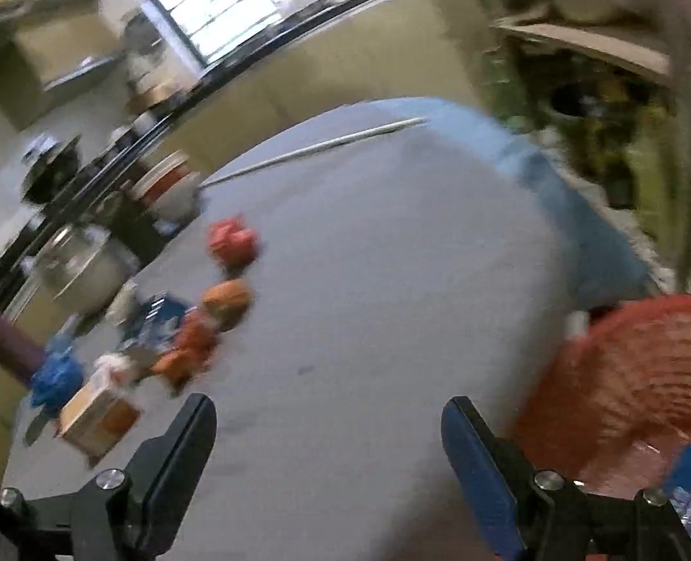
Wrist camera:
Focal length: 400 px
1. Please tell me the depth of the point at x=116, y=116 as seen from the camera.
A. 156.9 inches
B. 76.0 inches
B
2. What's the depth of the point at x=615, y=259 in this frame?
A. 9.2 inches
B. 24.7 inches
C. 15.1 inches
C
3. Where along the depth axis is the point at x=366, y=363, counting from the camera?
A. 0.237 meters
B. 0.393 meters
A
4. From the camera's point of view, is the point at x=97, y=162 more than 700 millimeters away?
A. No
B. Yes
B
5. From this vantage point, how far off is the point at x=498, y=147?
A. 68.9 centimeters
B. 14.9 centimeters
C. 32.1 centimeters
C
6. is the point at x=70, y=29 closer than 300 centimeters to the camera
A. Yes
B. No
A
